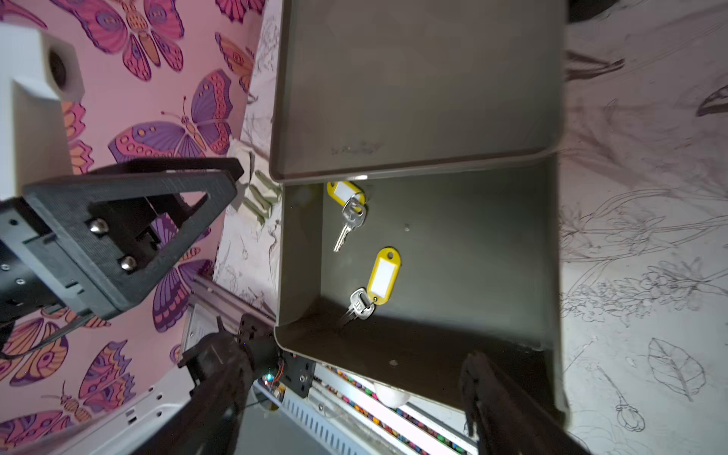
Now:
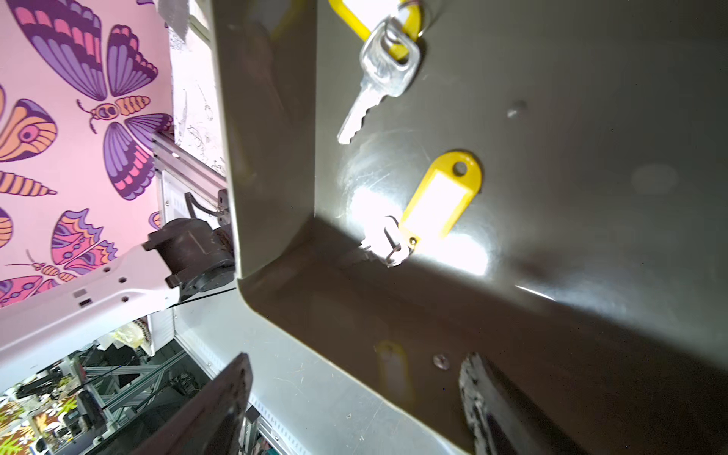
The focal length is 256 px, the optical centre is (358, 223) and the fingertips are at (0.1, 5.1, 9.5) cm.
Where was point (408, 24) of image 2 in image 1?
[360, 200]
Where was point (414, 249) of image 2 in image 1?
[376, 304]
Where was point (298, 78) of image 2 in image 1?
[315, 226]
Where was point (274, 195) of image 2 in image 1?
[301, 285]
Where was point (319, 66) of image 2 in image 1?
[324, 219]
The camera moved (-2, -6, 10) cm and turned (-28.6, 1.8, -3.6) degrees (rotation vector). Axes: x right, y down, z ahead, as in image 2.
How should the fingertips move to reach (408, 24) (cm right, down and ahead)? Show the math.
Match in image 1: (360, 200)
Lens distortion: small
Without the rotation = (360, 200) rotated by (28.6, -1.8, 3.6) degrees = (358, 52)
Parallax in x = 358 - 408 = -50 px
Pixels from centre = 358 - 358 = 0 px
Depth = (focal length × move right - pixels from centre × move ahead) / parallax = (256 × (-2) - 0 × 10) / (-50) = (-512 - 0) / (-50) = -512 / (-50) = 10.2 cm
Right of the camera ≈ 2.0 cm
Down from the camera ≈ -7.4 cm
From the fingertips = (right, down, depth) - fingertips = (2.0, -7.4, 10.2) - (0.1, 5.1, 9.5) = (1.9, -12.5, 0.7) cm
Would the fingertips close on that exact spot? no
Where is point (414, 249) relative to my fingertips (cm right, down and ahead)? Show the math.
Match in image 1: (376, 304)
Lens distortion: small, but non-square pixels can throw off triangulation
Depth ≈ 13.1 cm
Right of the camera = (x - centre x) × depth / focal length = (414 - 358) × 13.1 / 256 = 2.9 cm
Down from the camera = (y - centre y) × depth / focal length = (249 - 223) × 13.1 / 256 = 1.3 cm
From the fingertips = (right, down, depth) - fingertips = (2.9, 1.3, 13.1) - (0.1, 5.1, 9.5) = (2.8, -3.8, 3.6) cm
Would the fingertips close on that exact spot? no
